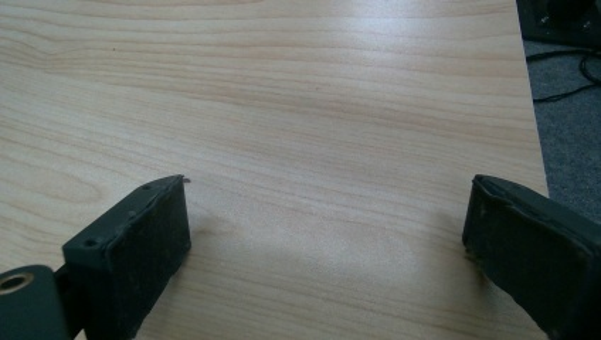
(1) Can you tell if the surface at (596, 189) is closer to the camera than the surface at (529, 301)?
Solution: no
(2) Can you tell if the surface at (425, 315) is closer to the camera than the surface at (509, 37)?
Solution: yes
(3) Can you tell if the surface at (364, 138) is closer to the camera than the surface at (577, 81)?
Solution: yes
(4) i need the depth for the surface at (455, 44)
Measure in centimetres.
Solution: roughly 14.1 cm
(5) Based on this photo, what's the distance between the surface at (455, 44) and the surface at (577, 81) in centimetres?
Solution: roughly 144.1 cm
